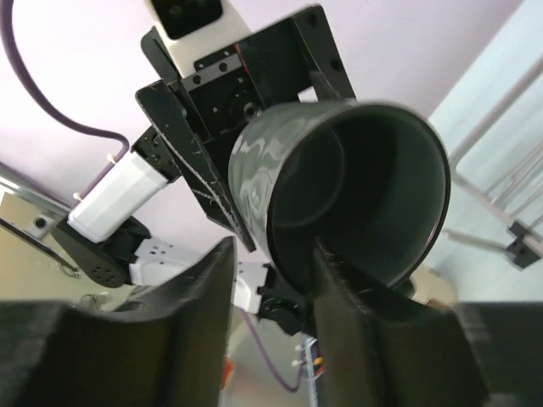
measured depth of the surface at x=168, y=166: 354 mm
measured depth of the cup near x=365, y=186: 183 mm
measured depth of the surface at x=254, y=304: 473 mm
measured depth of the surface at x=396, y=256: 159 mm
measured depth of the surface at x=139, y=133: 717 mm
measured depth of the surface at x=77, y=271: 881 mm
